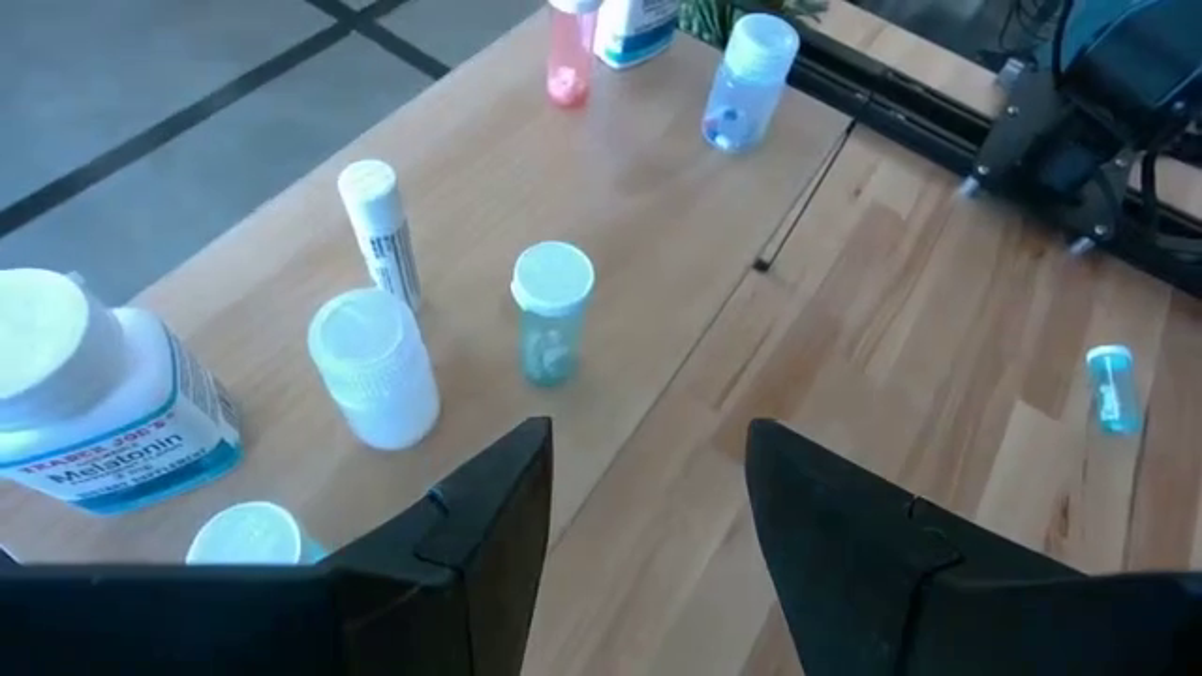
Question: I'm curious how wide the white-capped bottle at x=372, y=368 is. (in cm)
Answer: 3.2 centimeters wide.

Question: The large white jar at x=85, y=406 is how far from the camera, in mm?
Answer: 157 millimeters or so.

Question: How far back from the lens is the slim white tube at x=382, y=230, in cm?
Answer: It's about 20.6 centimeters away.

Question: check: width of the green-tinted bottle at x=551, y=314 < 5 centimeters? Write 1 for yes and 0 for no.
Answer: 1

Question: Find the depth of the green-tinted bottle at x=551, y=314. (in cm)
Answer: Close to 19.8 centimeters.

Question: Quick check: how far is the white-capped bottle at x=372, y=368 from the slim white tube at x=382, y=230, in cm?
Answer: Straight line: 5.5 centimeters.

